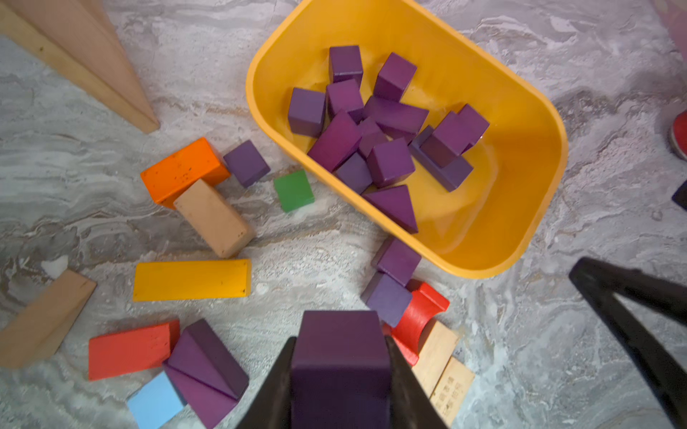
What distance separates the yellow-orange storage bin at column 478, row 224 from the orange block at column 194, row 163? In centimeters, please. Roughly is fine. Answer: 26 cm
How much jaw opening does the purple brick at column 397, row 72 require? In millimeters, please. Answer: 29 mm
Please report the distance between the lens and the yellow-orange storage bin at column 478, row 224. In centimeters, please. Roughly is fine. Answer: 23 cm
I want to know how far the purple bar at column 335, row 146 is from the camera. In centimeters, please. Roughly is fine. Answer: 22 cm
